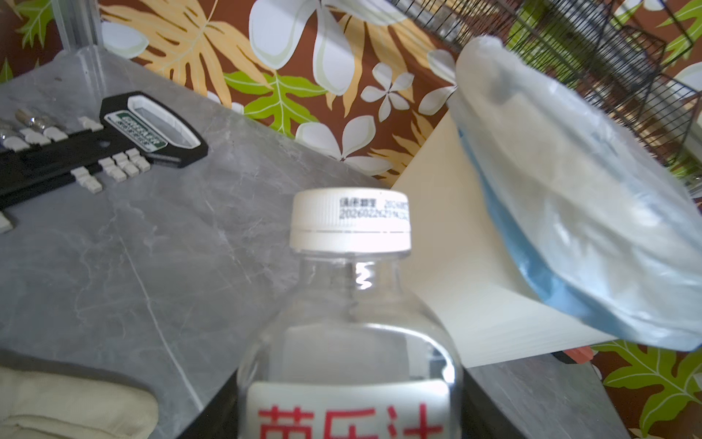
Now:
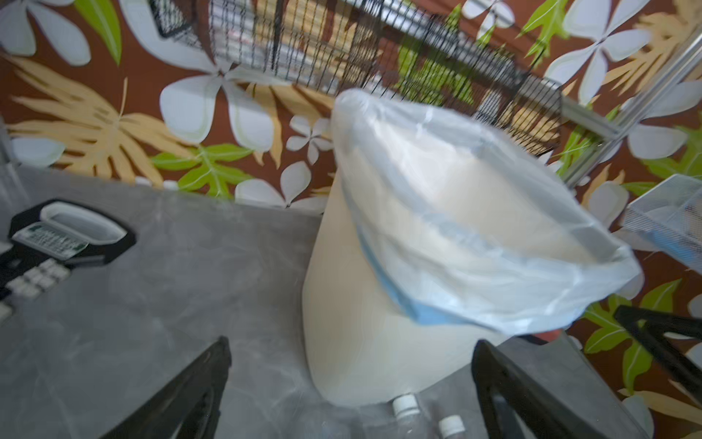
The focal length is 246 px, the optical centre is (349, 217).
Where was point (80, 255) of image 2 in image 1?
[161, 152]
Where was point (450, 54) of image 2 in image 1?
[578, 28]
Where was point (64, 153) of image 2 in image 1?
[147, 48]
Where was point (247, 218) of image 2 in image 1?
[306, 160]
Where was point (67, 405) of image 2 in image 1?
[146, 286]
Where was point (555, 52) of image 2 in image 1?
[694, 57]
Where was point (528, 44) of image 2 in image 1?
[673, 36]
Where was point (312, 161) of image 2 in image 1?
[381, 118]
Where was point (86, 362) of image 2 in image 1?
[162, 252]
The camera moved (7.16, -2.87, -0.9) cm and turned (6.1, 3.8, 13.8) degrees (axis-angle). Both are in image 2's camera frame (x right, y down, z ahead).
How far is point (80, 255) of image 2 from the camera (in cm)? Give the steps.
Match in image 1: (161, 152)
Lens distortion: small
Corrected for the turn = (161, 152) rotated by (-6.1, -3.8, -13.8) degrees = (129, 227)
Parallax in x = 129 - 80 = 49 px
Pixels from centre = 129 - 349 = -220 px
Depth = (focal length * move right - pixels from centre * move ahead) / parallax = (246 * 7.16 - (-220) * (-0.9)) / 49 = (1761.36 - 198) / 49 = 1563.36 / 49 = 31.9 cm
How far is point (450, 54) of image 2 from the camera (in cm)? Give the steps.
Match in image 1: (578, 28)
Lens distortion: small, but non-square pixels can throw off triangulation
Depth by eye ~ 41.4 cm
